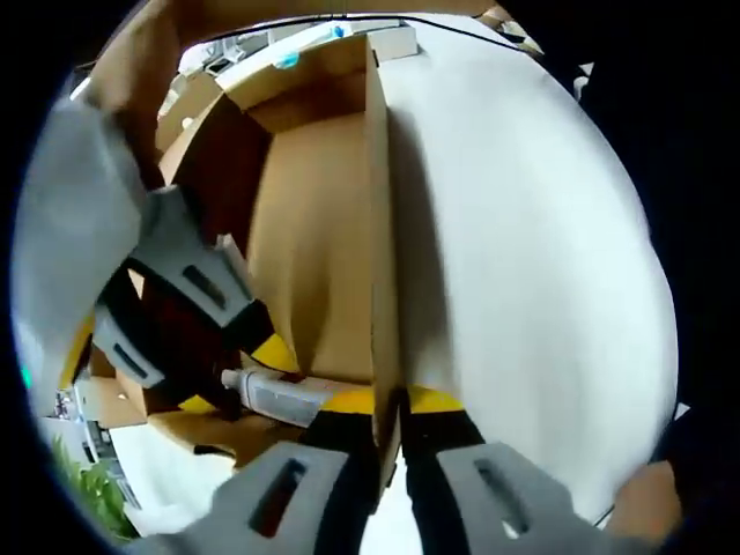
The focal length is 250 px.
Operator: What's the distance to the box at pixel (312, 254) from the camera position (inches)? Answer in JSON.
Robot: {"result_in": 7.2}
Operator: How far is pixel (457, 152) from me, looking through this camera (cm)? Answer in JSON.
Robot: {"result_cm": 18.2}
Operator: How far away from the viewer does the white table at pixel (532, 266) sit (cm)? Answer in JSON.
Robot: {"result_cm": 14.9}
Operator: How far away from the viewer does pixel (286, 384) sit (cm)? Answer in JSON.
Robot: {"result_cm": 14.1}
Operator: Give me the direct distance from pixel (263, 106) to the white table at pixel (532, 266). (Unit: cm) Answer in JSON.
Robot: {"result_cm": 29.2}
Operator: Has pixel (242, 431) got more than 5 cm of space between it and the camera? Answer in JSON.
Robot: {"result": true}
